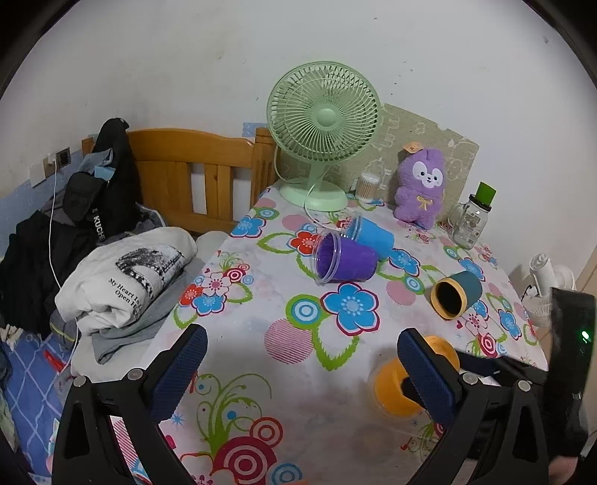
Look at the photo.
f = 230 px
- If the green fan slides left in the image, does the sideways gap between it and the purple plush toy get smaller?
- no
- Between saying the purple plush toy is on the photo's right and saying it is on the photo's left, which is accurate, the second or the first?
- the first
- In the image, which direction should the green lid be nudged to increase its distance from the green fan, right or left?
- right
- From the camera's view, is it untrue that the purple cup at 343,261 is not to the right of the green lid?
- no
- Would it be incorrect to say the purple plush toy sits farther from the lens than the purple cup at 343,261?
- no
